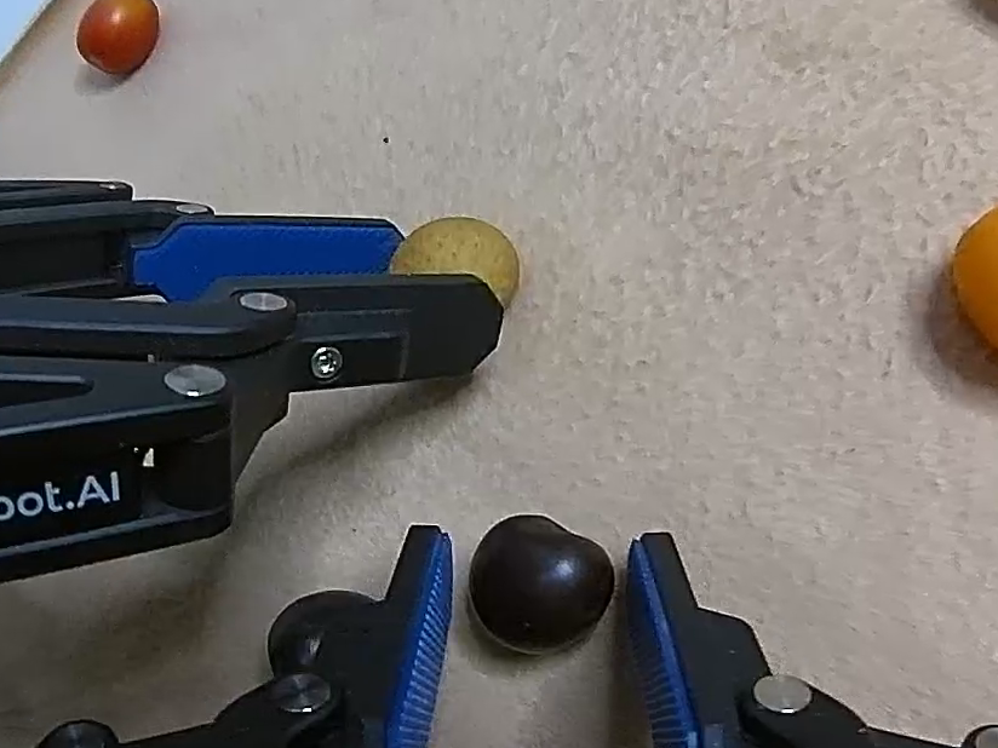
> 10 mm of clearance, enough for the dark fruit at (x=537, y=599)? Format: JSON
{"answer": false}
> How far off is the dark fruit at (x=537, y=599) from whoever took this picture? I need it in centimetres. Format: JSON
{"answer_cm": 11.7}
